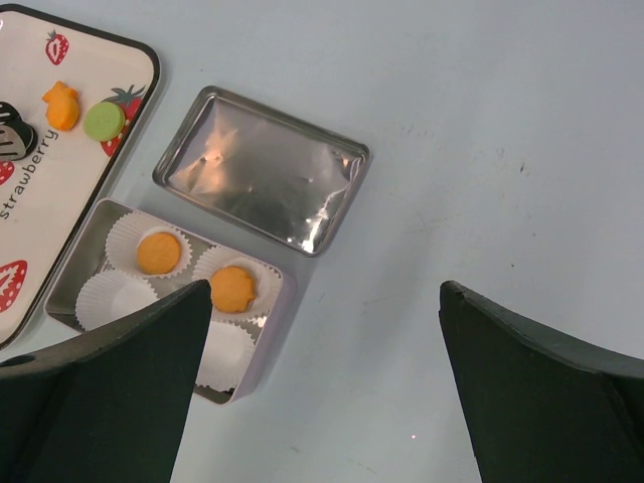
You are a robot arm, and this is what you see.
### Suppose the green disc and the metal tin located at column 269, row 171 traded containers that were each made to measure. Which would end up not fitting, the metal tin located at column 269, row 171 or the green disc?
The metal tin

### If the metal tin located at column 269, row 171 and the green disc were each packed in a box cut exactly to size, which box would the metal tin located at column 269, row 171 go into, the bigger box or the smaller box?
The bigger box

### If a robot misplaced the orange cookie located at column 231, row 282 onto the green disc's location, which direction in the image fixes it, left or right?
Right

### Suppose the orange cookie gets carried past the green disc to its far side. Would it go left or right across the image?
Left

